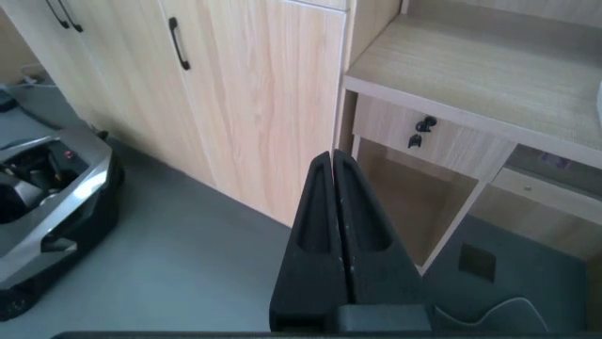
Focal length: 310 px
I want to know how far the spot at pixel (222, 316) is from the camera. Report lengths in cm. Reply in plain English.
In camera coordinates, the spot at pixel (222, 316) has a depth of 90.7 cm.
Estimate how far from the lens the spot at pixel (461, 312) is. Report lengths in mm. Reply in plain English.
Seen from the camera, the spot at pixel (461, 312) lies at a depth of 960 mm.
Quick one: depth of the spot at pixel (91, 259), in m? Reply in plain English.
The spot at pixel (91, 259) lies at roughly 1.023 m from the camera.
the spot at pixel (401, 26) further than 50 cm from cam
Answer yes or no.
yes
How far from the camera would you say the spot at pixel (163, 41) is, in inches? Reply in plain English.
In camera coordinates, the spot at pixel (163, 41) has a depth of 28.3 in.
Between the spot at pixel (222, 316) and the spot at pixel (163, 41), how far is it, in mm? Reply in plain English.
The actual distance between the spot at pixel (163, 41) and the spot at pixel (222, 316) is close to 760 mm.
